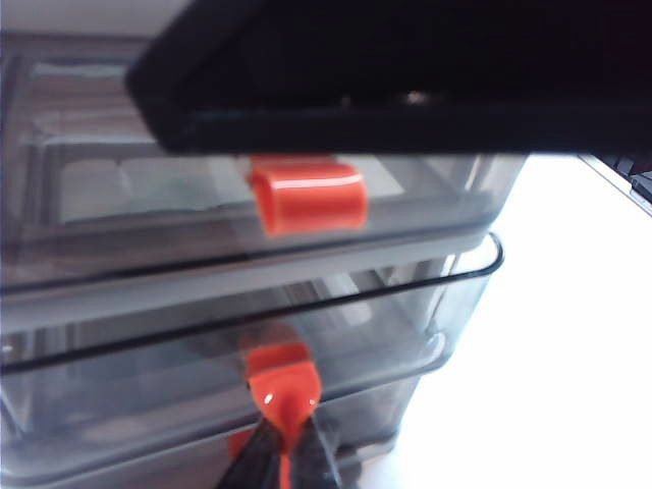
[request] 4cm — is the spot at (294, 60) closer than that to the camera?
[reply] No.
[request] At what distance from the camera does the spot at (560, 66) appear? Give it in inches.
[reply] 1.8in.
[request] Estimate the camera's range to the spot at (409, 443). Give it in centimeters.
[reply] 18.2cm.
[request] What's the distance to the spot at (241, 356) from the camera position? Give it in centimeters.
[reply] 10.2cm.
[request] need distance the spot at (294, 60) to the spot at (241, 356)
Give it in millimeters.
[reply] 69mm.
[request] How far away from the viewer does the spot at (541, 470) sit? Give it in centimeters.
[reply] 18.2cm.
